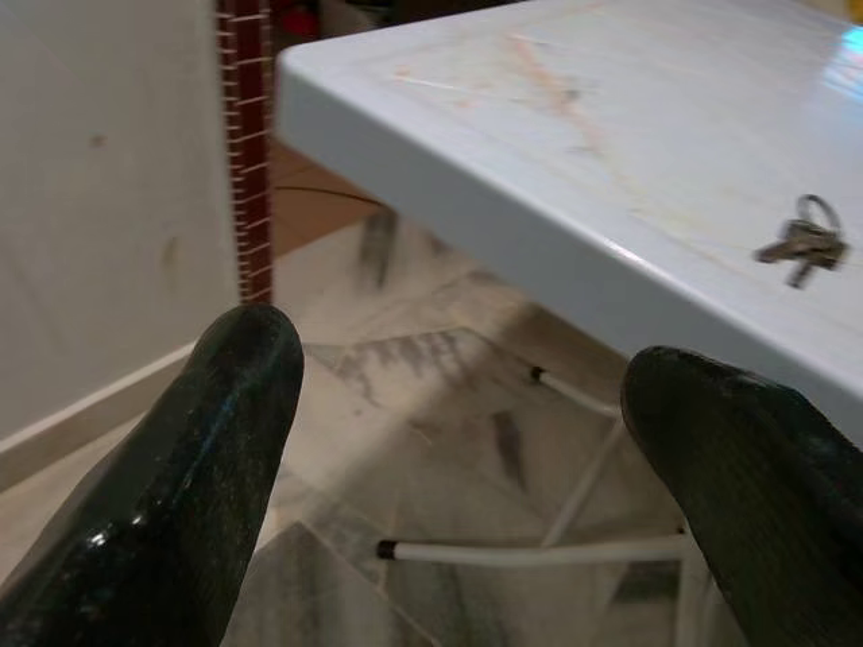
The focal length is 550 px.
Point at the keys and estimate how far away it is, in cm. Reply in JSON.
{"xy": [802, 243], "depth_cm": 24.0}
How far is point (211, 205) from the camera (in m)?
0.780
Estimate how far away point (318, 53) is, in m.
0.284
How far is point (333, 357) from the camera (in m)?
1.018
